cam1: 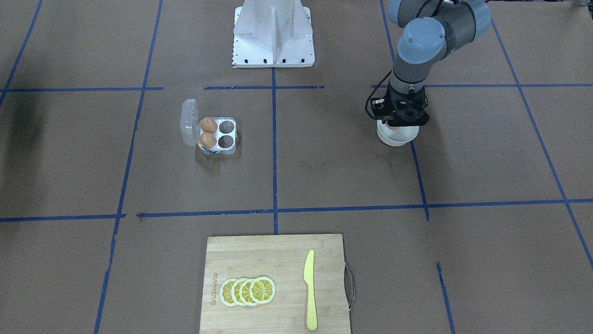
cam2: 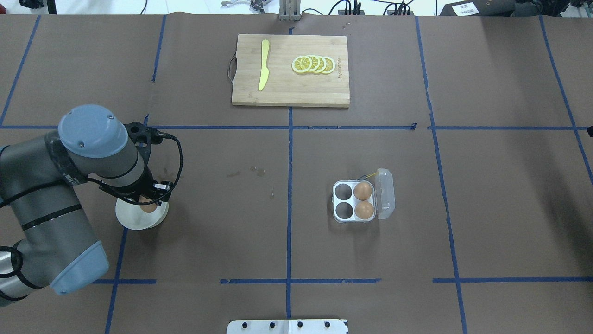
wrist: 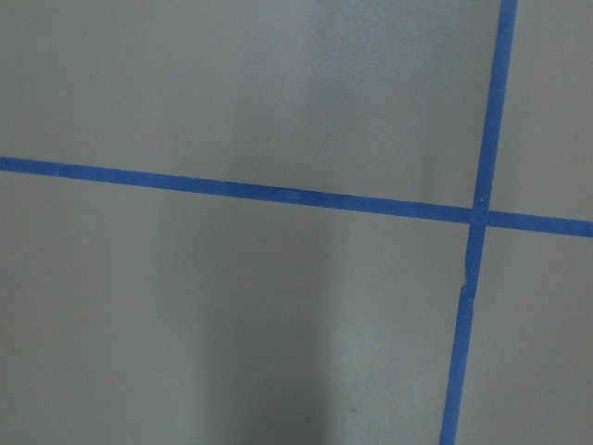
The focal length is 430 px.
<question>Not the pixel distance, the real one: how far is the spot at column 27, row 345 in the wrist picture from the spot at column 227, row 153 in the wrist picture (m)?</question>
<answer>Looks like 0.205 m.</answer>
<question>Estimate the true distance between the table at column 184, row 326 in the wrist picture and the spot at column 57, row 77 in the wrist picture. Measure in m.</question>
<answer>Around 0.196 m, point to point.</answer>
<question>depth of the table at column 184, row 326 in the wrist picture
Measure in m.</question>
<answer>0.302 m or so.</answer>
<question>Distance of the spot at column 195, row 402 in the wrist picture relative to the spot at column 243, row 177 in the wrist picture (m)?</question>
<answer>The distance is about 0.162 m.</answer>
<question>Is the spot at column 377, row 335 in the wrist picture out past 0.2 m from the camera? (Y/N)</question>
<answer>Y</answer>
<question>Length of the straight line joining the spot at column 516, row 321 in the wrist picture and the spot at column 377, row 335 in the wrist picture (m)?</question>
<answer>I'd say 0.090 m.</answer>
